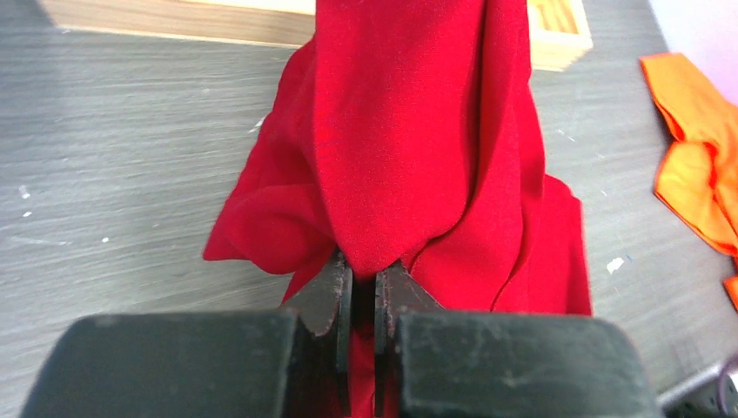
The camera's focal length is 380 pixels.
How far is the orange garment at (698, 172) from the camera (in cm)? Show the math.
Physical size ~ 28.4 cm
Opposite edges: (686, 58), (706, 241)
Apparent size = sqrt((706 - 686)**2 + (241 - 58)**2) = 184 px
Distance = focal length * physical size / apparent size = 380 * 28.4 / 184 = 58.7 cm
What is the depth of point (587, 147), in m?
0.493
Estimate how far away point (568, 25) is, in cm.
47.8
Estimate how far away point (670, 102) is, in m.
0.552
